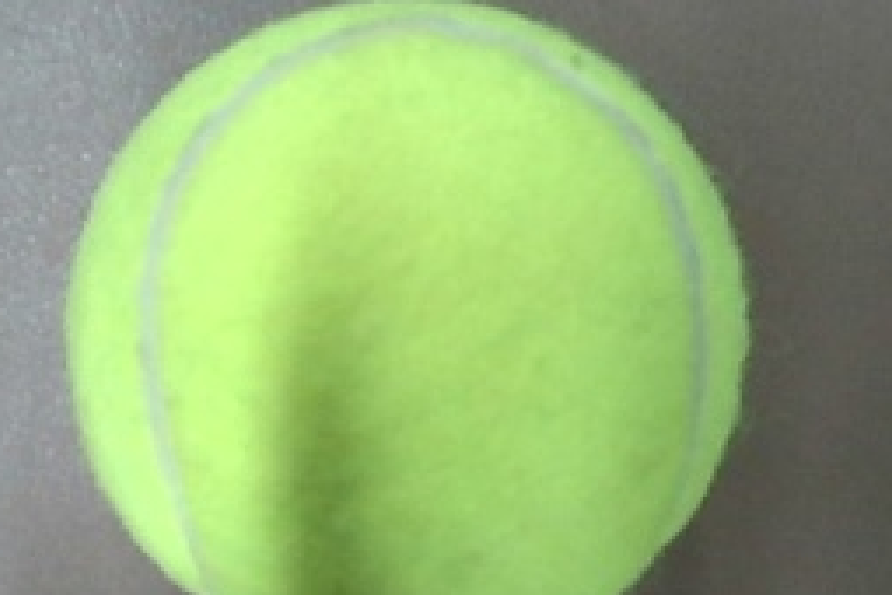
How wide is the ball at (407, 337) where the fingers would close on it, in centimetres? 5.8
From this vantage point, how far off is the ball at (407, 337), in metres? 0.106
